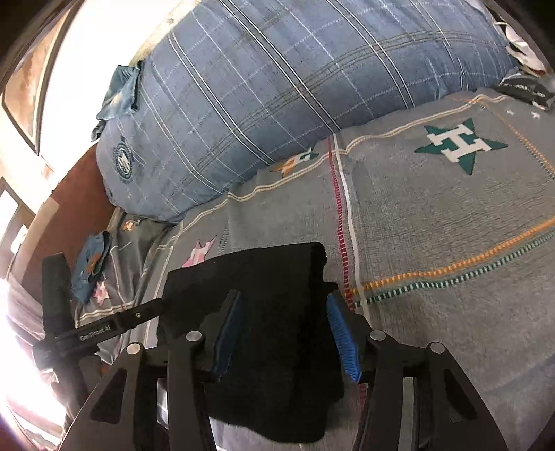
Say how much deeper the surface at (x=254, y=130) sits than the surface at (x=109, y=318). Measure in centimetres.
24.9
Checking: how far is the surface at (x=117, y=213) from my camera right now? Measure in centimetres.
65.8
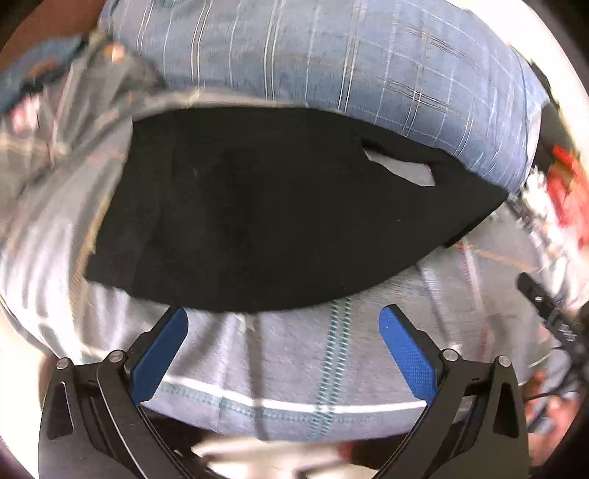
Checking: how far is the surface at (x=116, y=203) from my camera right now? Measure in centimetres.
18.6
